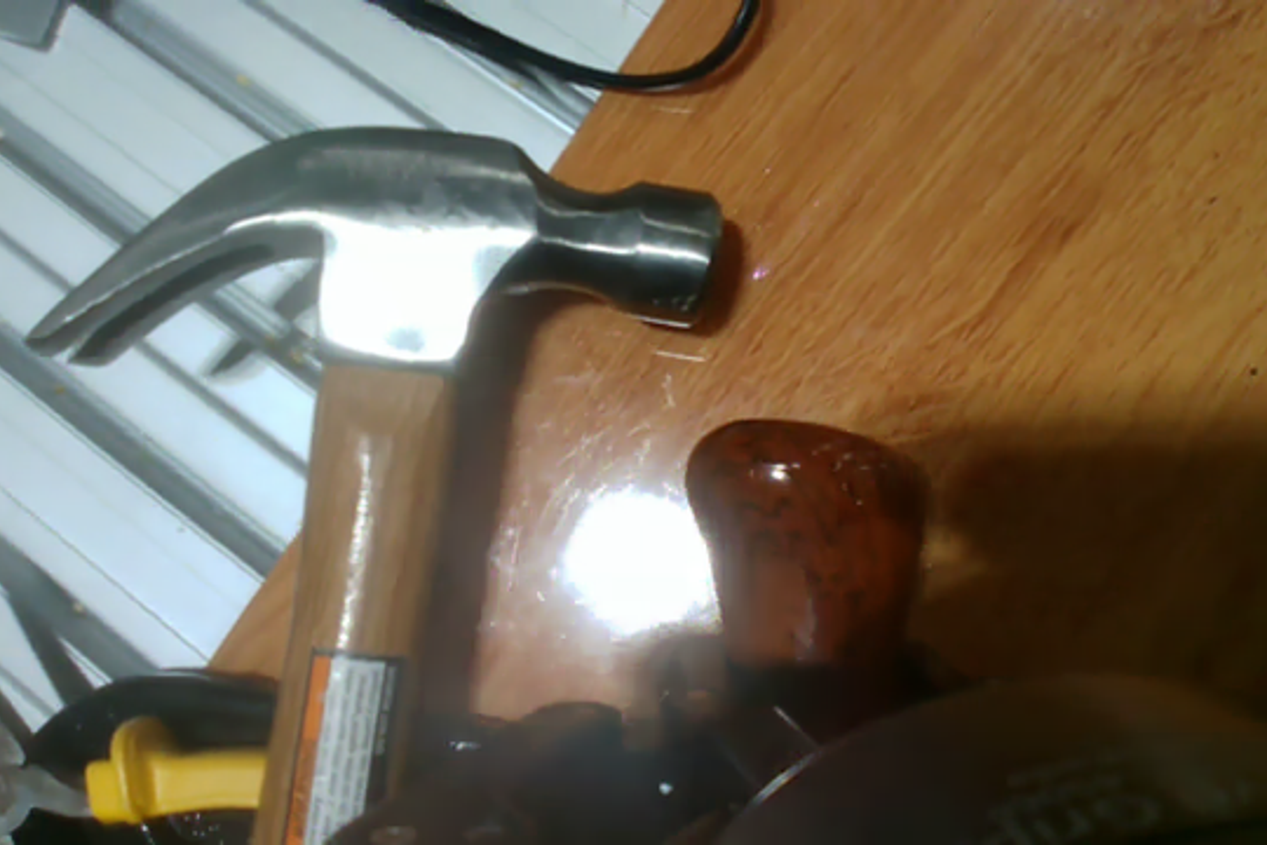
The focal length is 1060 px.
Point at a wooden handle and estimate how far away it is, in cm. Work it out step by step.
Location: (381, 444)
Endpoints: (296, 601), (421, 620)
Size in pixels = sqrt((421 - 296)^2 + (620 - 601)^2) = 126 px
Real size: about 2.6 cm
Distance = focal length * real size / size in pixels = 1060 * 2.6 / 126 = 21.9 cm
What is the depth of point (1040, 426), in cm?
24.3
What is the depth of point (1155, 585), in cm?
23.7
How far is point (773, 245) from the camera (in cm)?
25.4
